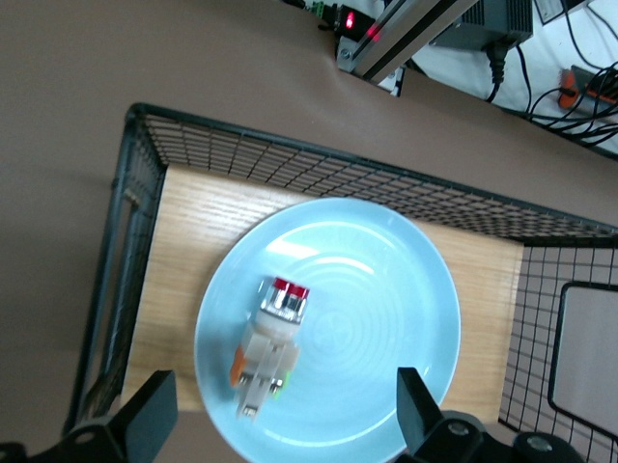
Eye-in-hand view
How far away from the fingertips is the plate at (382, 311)? Use centimeters. 13 cm
